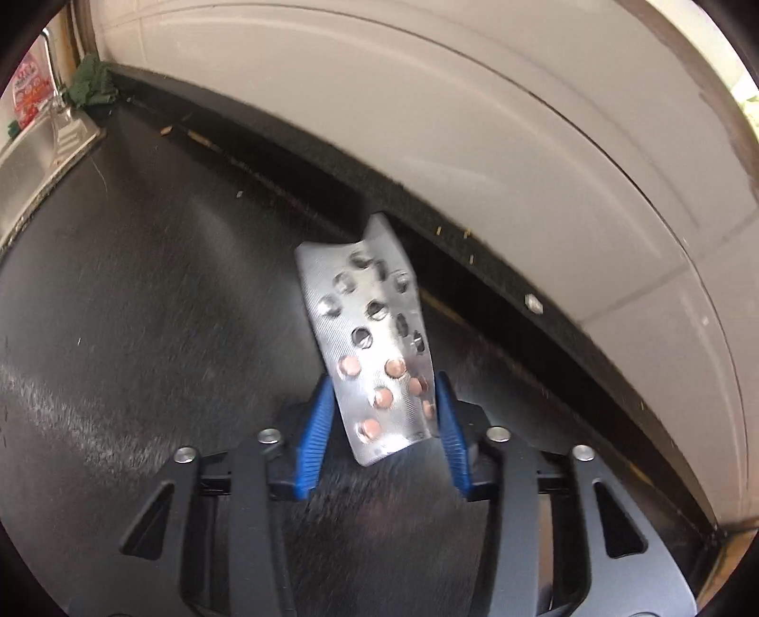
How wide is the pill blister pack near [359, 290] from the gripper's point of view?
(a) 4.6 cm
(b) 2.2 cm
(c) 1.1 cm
(a) 4.6 cm
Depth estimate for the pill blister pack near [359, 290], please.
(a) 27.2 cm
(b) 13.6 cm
(b) 13.6 cm
